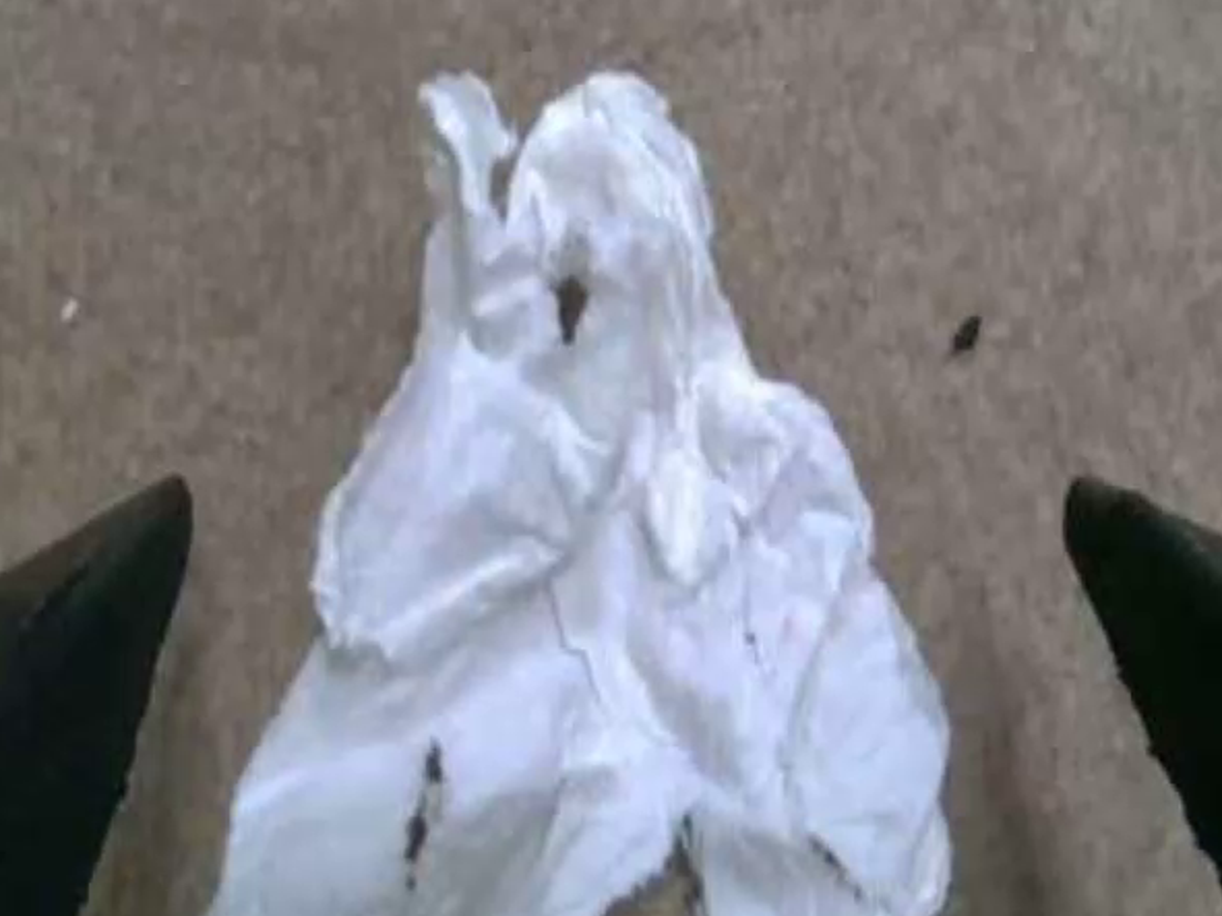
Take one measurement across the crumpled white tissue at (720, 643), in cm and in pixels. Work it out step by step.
True span ≈ 7.3 cm
Edges: (317, 534), (944, 704)
Apparent span = √((944 − 317)² + (704 − 534)²) = 650 px
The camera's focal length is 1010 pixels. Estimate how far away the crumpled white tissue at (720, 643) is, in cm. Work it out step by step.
Distance = focal length × true span ÷ apparent span = 1010 × 7.3 ÷ 650 = 11.3 cm
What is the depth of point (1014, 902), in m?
0.125
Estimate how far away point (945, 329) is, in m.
0.145
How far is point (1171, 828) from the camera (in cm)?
12.7
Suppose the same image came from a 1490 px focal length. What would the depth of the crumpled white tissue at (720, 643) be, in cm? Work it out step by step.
Distance = focal length × true span ÷ apparent span = 1490 × 7.3 ÷ 650 = 16.7 cm
